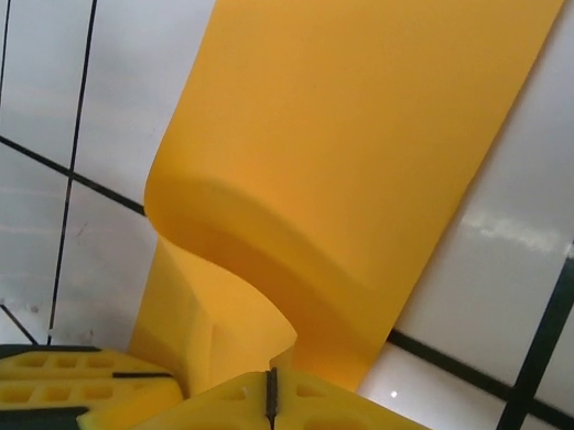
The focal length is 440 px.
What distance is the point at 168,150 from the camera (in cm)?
15.9

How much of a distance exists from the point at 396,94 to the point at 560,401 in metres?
0.075

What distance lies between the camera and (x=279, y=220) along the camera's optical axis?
0.420ft

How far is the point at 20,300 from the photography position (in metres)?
0.243

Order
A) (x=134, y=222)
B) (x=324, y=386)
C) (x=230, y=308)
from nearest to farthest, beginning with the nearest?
1. (x=324, y=386)
2. (x=230, y=308)
3. (x=134, y=222)

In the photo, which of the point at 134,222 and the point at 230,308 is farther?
the point at 134,222

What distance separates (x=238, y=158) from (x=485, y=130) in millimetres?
71

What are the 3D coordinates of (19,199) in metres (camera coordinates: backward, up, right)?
(-0.242, 0.009, -0.154)

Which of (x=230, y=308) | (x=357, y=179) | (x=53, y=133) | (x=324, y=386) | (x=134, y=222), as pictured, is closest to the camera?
(x=324, y=386)

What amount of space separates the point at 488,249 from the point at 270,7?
3.62 inches

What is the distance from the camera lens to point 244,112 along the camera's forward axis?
13.7 cm

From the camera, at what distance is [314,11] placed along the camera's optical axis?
12.3cm

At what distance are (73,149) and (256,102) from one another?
0.379 ft

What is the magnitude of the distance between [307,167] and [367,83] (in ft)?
0.088

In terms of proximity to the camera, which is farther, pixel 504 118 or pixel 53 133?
pixel 53 133

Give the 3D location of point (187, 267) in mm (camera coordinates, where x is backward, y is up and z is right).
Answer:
(-153, -19, -35)

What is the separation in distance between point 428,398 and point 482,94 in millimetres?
70

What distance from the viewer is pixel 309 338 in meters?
0.122

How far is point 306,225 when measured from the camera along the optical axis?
0.402 ft

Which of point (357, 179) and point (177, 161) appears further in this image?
point (177, 161)

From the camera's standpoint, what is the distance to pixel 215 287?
14.5cm

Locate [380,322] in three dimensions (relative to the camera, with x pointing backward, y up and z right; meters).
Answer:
(-0.109, -0.027, 0.023)

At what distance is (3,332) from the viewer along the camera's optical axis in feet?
0.847
